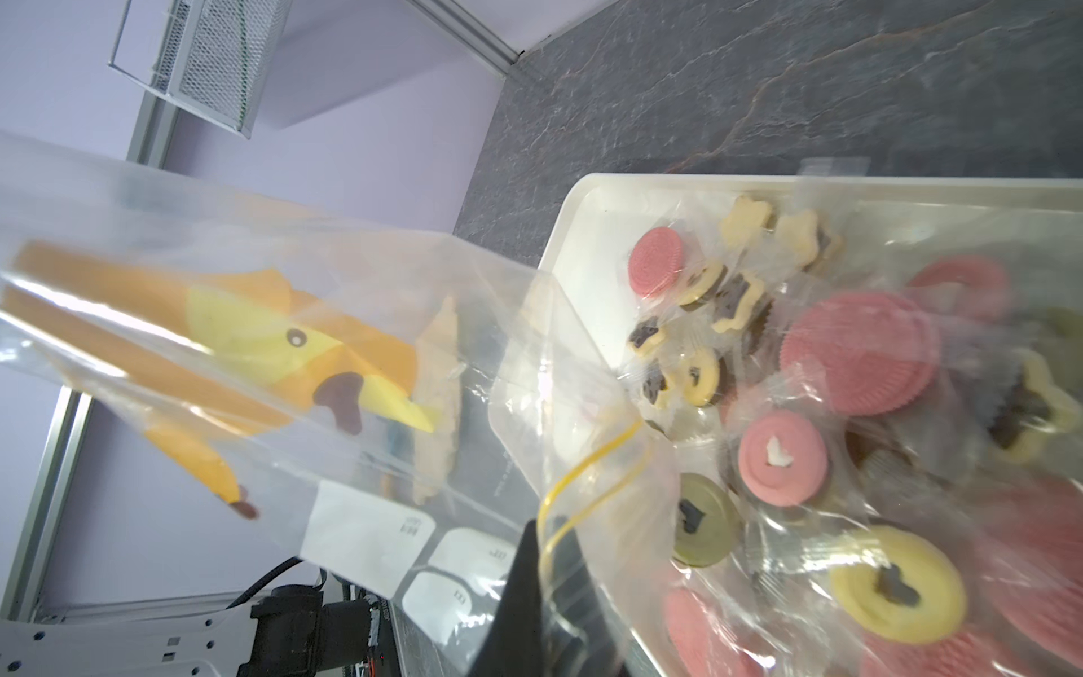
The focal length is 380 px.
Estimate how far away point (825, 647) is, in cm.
12.3
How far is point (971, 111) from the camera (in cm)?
15.8
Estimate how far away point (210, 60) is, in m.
0.39
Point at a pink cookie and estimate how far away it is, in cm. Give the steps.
Pixel: (784, 452)
Edges: (742, 479), (822, 439)
Apparent size = sqrt((822 - 742)^2 + (479 - 439)^2) = 89 px
Physical size: about 3.0 cm
Distance from the camera = focal length * physical size / apparent size = 380 * 3.0 / 89 = 12.8 cm
